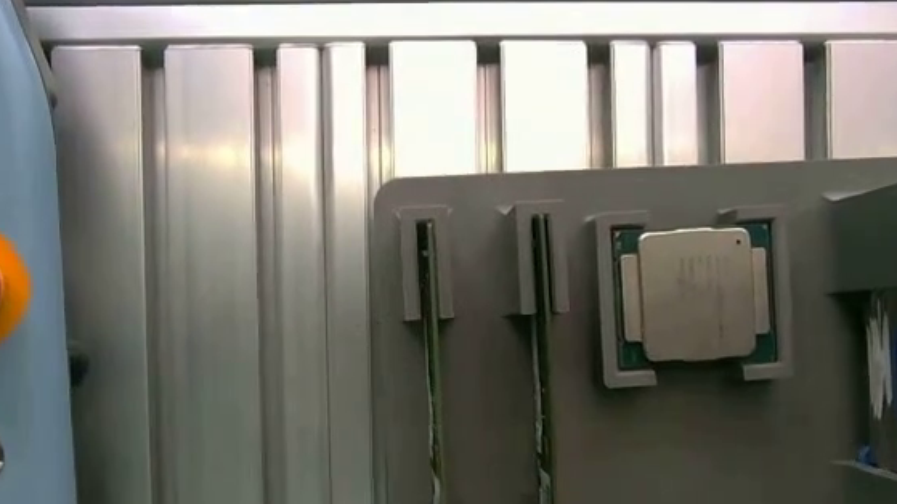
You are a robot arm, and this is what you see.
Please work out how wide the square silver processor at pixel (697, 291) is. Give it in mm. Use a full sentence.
The square silver processor at pixel (697, 291) has a width of 38 mm.
